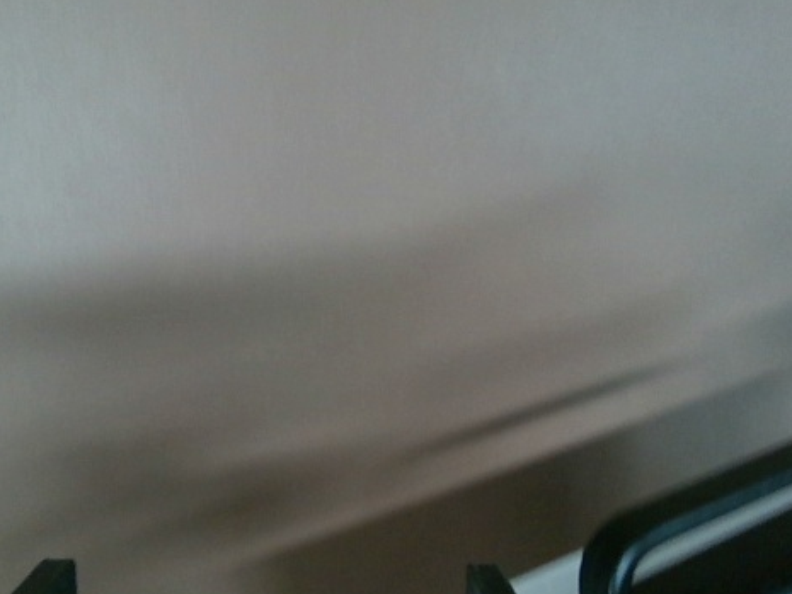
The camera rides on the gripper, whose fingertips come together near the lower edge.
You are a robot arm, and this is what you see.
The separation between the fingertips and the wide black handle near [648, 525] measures 113 mm.
